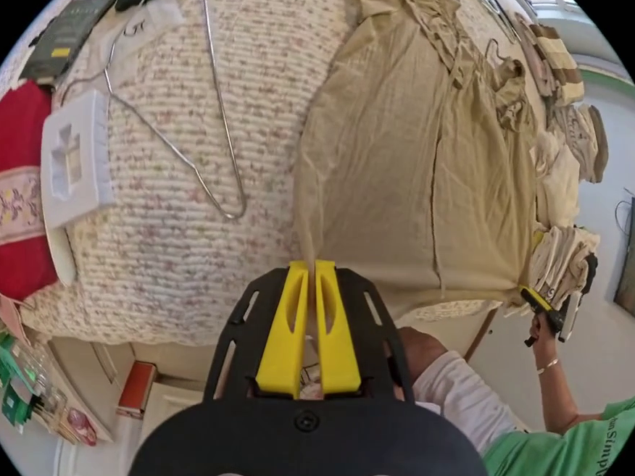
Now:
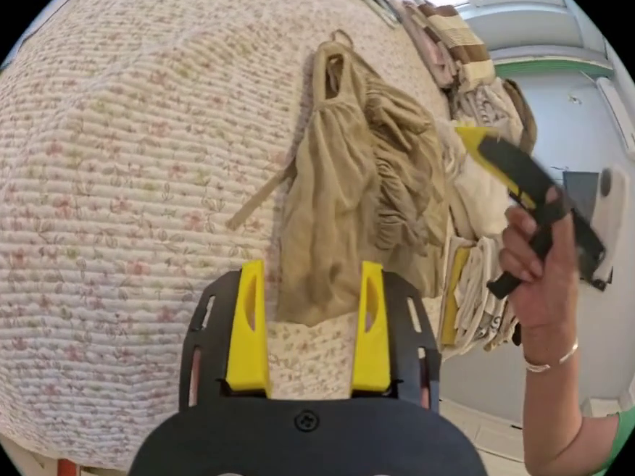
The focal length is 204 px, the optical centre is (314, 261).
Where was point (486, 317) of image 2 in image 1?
[545, 287]
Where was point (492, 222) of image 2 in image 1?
[562, 218]
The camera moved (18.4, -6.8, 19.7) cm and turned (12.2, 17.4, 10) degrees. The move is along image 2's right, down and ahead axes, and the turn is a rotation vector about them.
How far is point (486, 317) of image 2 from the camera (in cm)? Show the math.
Match in image 1: (545, 287)
Lens distortion: too large to triangulate
Depth by eye ≈ 39.1 cm
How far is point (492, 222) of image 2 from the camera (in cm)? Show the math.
Match in image 1: (562, 218)
Lens distortion: too large to triangulate
Depth by eye ≈ 40.8 cm
